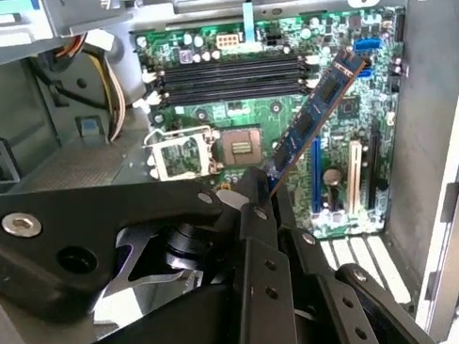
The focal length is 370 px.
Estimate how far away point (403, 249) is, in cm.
39.8
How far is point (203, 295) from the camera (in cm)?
8.1
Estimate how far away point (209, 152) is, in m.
0.386
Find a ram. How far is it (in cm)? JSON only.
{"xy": [313, 118], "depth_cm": 14.1}
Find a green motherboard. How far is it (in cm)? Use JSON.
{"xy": [361, 195], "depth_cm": 41.9}
